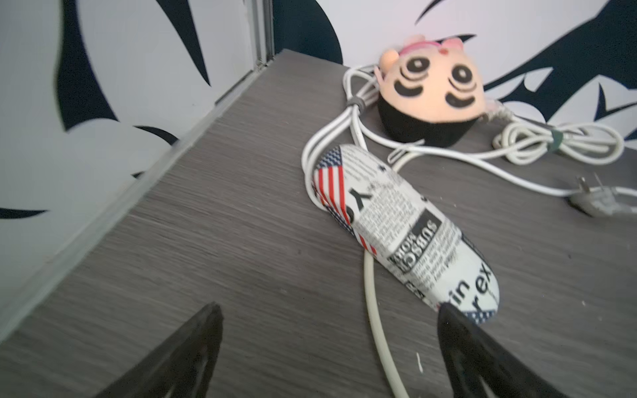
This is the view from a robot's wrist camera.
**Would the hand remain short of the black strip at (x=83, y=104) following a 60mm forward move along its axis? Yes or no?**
yes

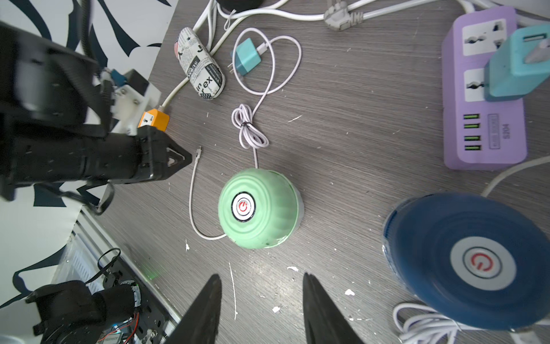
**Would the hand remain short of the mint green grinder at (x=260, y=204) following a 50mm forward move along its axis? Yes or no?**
yes

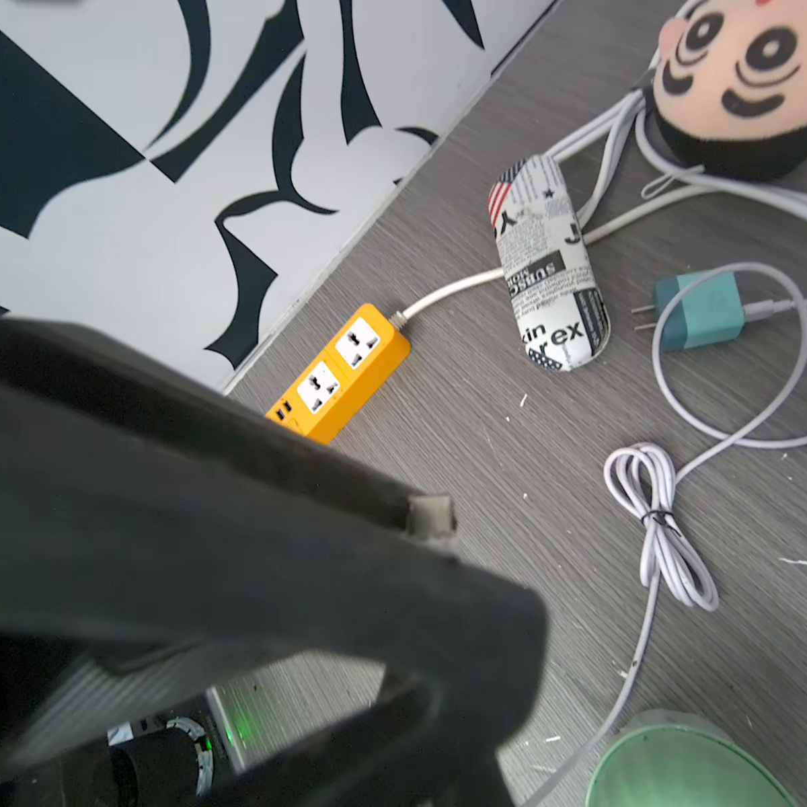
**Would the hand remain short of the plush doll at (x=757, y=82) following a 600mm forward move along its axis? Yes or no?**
no

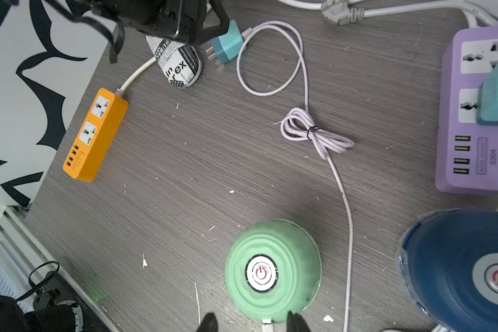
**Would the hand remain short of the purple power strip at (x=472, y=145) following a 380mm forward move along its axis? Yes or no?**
no

